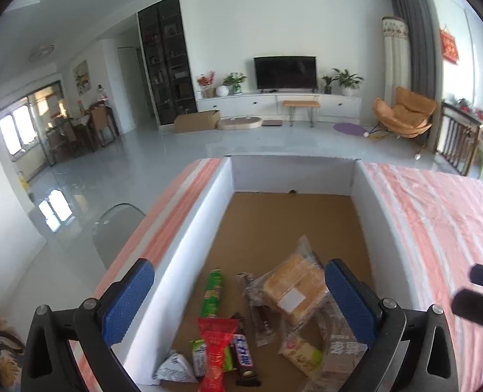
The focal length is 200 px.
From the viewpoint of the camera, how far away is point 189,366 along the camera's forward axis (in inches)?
6.67

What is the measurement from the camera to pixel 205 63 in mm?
2515

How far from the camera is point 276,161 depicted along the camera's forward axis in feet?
1.381

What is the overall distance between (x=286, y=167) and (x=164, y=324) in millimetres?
366

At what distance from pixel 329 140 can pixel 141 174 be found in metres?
2.087

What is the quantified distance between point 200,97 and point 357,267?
307.4 cm

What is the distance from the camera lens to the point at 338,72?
86.73 inches

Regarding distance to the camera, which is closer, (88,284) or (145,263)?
(145,263)

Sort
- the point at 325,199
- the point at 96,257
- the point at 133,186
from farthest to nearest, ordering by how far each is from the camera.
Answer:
the point at 133,186 > the point at 96,257 > the point at 325,199

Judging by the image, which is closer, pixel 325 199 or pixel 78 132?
pixel 325 199

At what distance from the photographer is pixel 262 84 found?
2574mm

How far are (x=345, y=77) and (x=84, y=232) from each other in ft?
11.632

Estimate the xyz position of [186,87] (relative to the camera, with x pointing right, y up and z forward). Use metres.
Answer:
(-0.826, 1.650, 2.663)

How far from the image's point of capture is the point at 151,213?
0.455 metres

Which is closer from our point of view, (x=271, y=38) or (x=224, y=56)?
(x=271, y=38)

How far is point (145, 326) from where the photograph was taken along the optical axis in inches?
6.46

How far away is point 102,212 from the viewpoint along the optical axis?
157.4 centimetres

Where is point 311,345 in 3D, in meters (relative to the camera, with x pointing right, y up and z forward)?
(0.086, -0.179, 0.185)

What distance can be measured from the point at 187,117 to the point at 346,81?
7.543ft

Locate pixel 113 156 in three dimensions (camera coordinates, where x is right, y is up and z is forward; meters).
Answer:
(-1.989, 0.638, 2.655)

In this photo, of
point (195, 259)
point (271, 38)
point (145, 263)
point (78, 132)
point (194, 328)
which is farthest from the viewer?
point (78, 132)

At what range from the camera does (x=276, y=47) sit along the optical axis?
2224mm

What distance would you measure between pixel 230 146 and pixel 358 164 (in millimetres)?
1918
